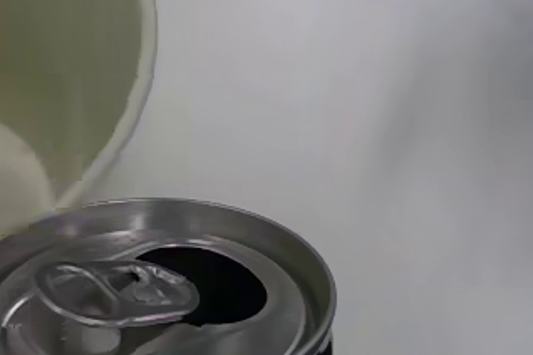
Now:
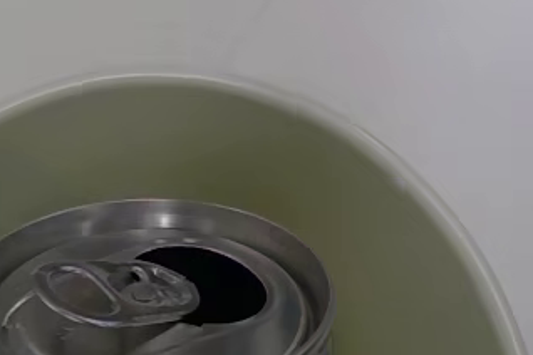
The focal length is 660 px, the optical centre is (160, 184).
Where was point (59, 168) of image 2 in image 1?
out of view
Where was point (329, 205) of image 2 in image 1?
out of view
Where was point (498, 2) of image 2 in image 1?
out of view
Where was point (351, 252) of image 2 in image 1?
out of view
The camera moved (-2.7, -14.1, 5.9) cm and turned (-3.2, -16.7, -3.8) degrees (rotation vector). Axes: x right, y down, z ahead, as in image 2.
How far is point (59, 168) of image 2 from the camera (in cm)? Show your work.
Match in image 1: out of view, so can't triangulate
Depth: about 23.8 cm
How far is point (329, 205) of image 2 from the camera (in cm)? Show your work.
Match in image 1: out of view, so can't triangulate
Depth: about 22.7 cm
